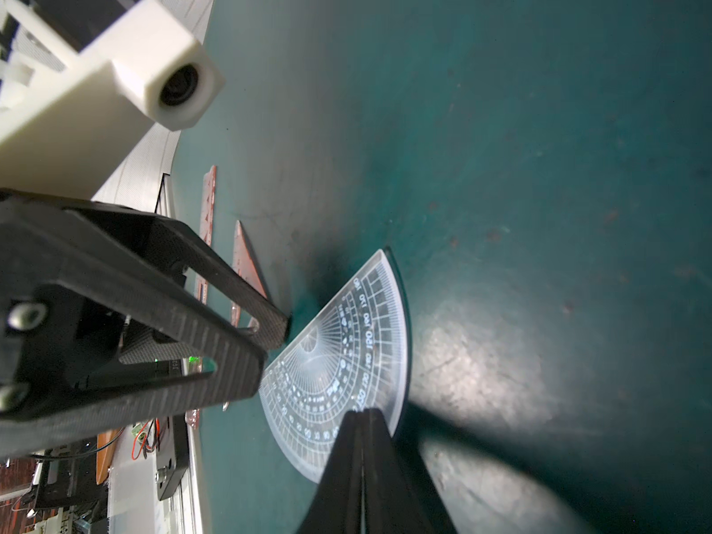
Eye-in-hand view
nearer the camera, the spot at x=10, y=146 or the spot at x=569, y=424	The spot at x=569, y=424
less depth (the spot at x=615, y=83 vs the spot at x=51, y=139)	The spot at x=615, y=83
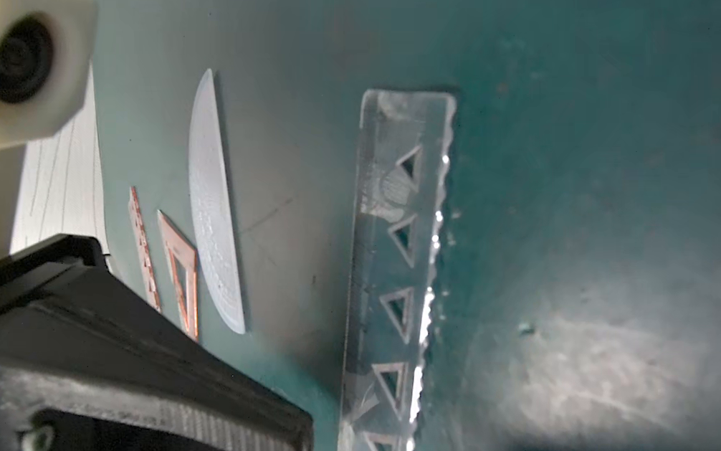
nearer the camera, the spot at x=201, y=446 or the spot at x=475, y=232	The spot at x=475, y=232
less depth (the spot at x=397, y=326 vs the spot at x=636, y=328)	The spot at x=636, y=328
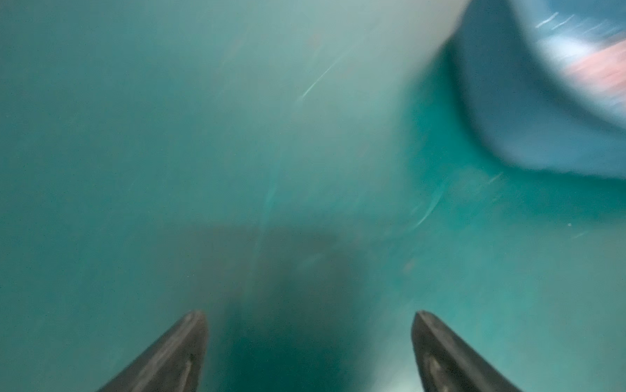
nearer the camera, the spot at x=396, y=56 or the spot at x=452, y=318	The spot at x=452, y=318
less depth (the spot at x=392, y=5 vs the spot at x=220, y=221)	The spot at x=220, y=221
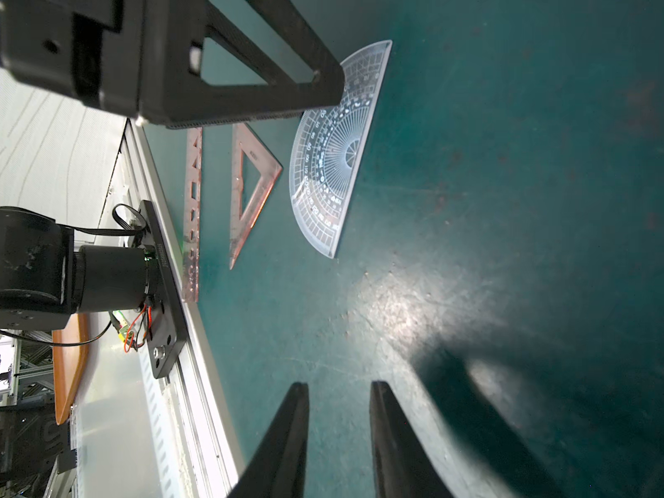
nearer the camera, the spot at x=239, y=472 or the spot at x=54, y=253	The spot at x=239, y=472
less depth (the spot at x=593, y=466 vs the spot at x=57, y=289)	The spot at x=593, y=466
